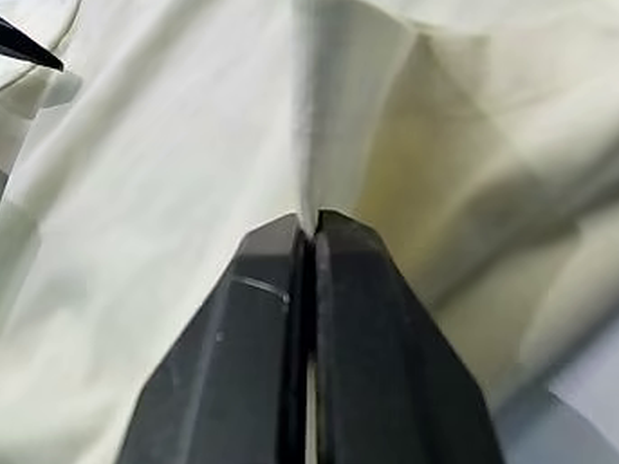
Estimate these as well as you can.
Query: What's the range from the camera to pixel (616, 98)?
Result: 3.8 in
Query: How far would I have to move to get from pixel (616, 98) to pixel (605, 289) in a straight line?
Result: 1.3 in
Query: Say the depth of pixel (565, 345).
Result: 3.8 in
